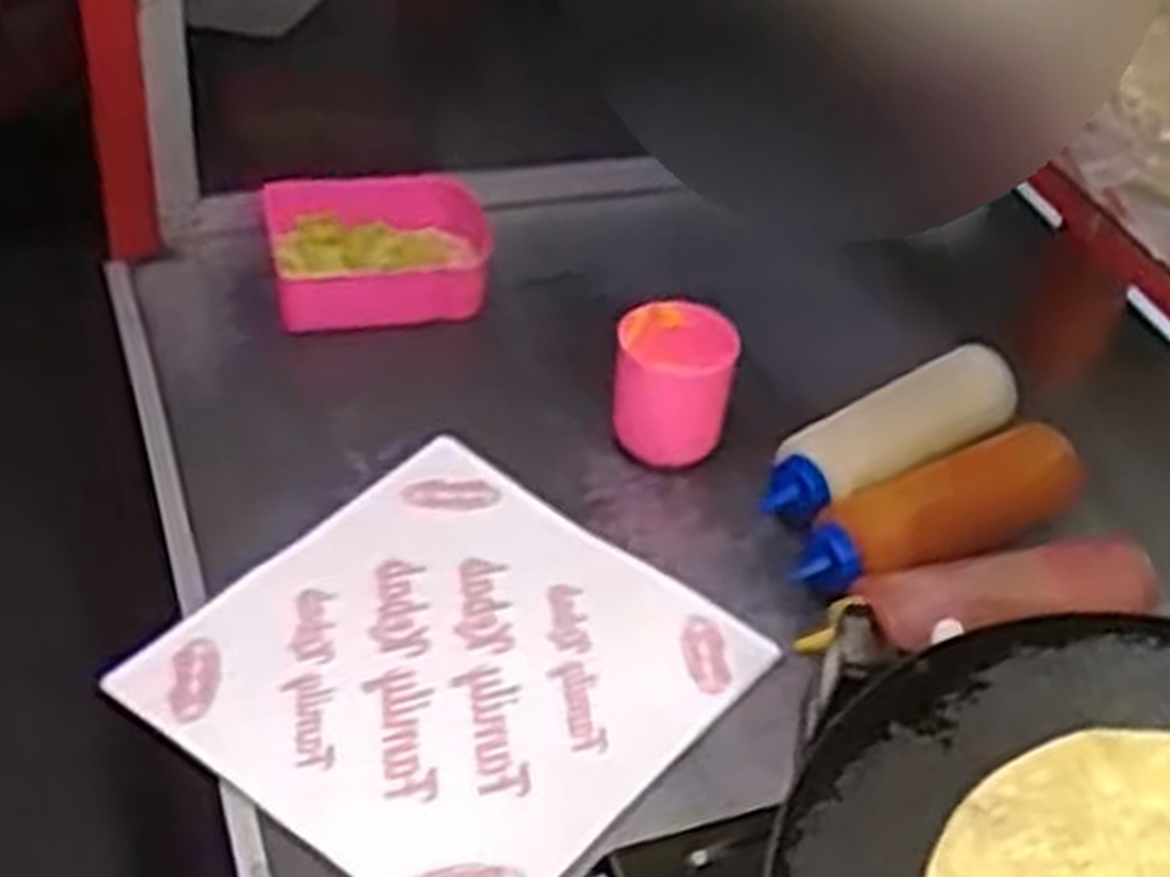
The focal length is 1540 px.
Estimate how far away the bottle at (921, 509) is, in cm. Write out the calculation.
Opposite edges: (795, 574), (1078, 455)
Physical size ≈ 18.1 cm
Size in the image = √((1078 - 795)² + (574 - 455)²) = 307 px
Depth = focal length · physical size / size in the image = 1540 · 18.1 / 307 = 90.8 cm
